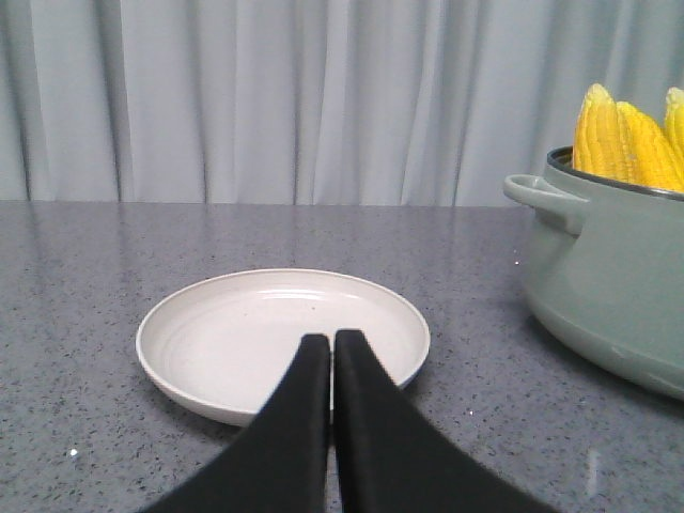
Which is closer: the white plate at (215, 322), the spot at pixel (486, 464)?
spot at pixel (486, 464)
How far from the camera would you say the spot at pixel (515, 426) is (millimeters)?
314
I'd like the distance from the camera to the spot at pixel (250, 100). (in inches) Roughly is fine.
28
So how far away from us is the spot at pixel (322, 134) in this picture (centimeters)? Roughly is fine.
74
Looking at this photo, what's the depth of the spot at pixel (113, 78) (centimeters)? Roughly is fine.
72
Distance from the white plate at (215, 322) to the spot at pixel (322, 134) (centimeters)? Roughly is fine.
40
